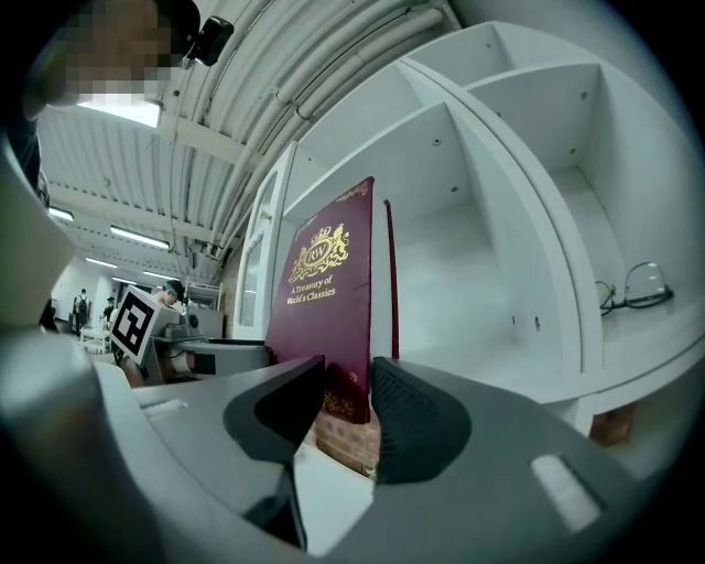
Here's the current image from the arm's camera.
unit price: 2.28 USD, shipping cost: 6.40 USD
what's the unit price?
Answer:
2.28 USD
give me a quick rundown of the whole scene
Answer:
A gripper is up close to a maroon book with gold lettering, next to white shelving. A pair of glasses sits on a shelf to the right. Behind on the left is a large room with people and strip lights.
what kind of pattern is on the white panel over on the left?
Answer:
It has a black and white square marker pattern, like a fiducial tag.
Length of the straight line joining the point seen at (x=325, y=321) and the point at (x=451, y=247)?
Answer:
0.333m.
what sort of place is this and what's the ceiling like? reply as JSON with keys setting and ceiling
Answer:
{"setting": "large indoor workspace", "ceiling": "white corrugated with pipes and strip lights"}
